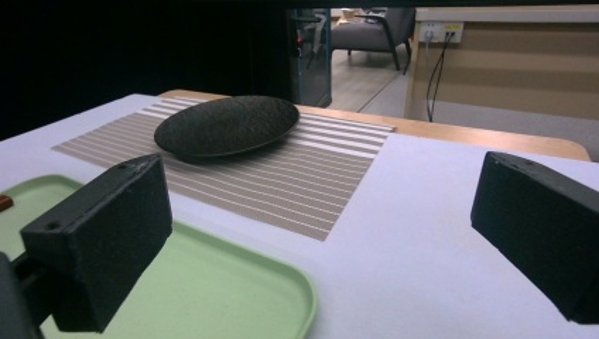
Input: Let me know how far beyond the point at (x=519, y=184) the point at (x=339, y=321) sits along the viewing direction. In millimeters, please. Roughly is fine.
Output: My estimate is 128 millimeters.
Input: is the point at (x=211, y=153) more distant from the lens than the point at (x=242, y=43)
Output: No.
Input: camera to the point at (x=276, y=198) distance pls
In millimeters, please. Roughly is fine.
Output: I'd estimate 323 millimeters.
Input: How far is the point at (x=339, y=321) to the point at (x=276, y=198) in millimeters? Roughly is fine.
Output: It comes to 147 millimeters.
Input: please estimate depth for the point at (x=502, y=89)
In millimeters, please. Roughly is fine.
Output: It's roughly 1331 millimeters from the lens.
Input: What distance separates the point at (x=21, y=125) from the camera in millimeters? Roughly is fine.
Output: Its depth is about 917 millimeters.
